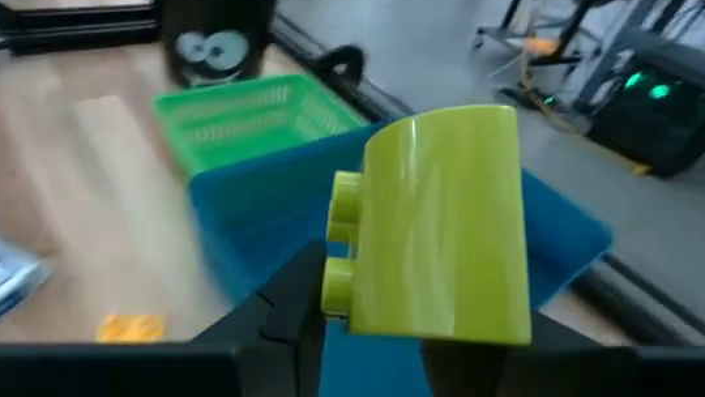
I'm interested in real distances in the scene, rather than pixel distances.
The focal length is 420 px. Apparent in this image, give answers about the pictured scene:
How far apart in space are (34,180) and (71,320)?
13.6 cm

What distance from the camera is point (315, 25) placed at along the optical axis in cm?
291.9

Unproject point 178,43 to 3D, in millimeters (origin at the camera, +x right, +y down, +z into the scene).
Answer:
(-175, -156, 413)

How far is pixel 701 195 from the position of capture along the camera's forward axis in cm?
234.3

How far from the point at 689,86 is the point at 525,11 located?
1.593 metres

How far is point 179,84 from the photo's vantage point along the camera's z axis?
450 millimetres

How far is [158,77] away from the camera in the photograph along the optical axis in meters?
0.459

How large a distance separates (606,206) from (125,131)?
7.195 ft

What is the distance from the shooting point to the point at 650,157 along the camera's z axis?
2.402 meters

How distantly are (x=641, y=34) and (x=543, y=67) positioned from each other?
739mm

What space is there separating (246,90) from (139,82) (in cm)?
14.6

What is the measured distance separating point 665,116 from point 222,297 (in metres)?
2.727

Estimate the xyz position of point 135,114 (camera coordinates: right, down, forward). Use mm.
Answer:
(-214, -83, 404)

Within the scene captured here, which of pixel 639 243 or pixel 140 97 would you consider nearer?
pixel 140 97

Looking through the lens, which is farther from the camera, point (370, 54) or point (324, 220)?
point (370, 54)

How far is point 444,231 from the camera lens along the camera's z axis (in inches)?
2.48

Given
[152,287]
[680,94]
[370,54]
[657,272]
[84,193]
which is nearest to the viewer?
[152,287]

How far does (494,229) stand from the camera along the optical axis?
62 mm

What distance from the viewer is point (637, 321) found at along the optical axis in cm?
33.8

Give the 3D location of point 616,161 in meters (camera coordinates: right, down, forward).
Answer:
(1.474, -0.210, 2.434)

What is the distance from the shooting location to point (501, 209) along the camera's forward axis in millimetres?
63

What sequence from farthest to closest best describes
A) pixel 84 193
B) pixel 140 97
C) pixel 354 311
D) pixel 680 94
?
pixel 680 94 > pixel 140 97 > pixel 84 193 > pixel 354 311
